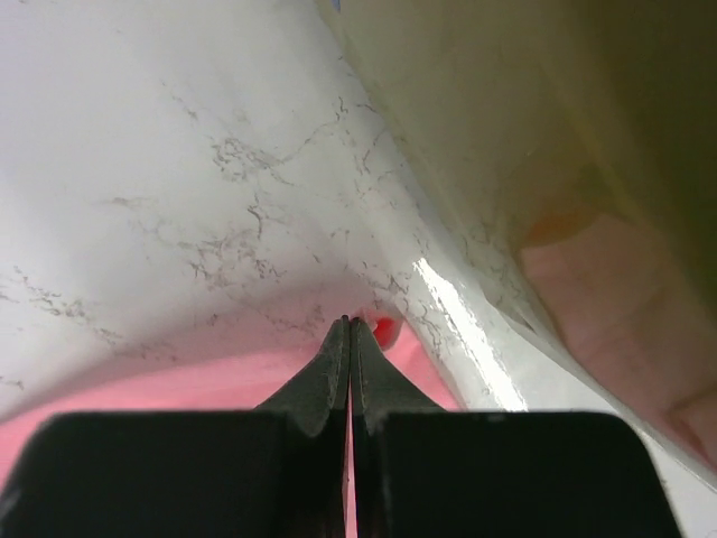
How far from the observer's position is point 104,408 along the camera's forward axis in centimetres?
20.6

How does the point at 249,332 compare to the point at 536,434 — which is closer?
the point at 536,434

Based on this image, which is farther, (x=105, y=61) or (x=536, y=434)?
(x=105, y=61)

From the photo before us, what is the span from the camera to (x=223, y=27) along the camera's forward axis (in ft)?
0.592

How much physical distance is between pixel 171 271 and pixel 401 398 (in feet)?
0.482

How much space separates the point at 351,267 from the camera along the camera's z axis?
19.4 centimetres

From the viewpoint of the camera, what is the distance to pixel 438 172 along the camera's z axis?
0.596 ft

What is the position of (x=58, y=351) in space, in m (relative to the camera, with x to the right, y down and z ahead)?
(-0.139, 0.038, 0.202)

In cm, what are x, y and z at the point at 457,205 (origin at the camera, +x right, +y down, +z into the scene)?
(4.3, -2.7, 18.5)

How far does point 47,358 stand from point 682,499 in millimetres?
309

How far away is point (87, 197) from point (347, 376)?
157 millimetres

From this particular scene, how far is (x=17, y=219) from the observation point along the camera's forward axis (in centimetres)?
19.4

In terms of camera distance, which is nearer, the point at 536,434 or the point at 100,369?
the point at 536,434

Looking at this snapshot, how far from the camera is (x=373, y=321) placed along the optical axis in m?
0.198

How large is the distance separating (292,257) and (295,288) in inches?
0.56

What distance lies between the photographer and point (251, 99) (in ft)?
0.605

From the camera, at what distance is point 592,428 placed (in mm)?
33
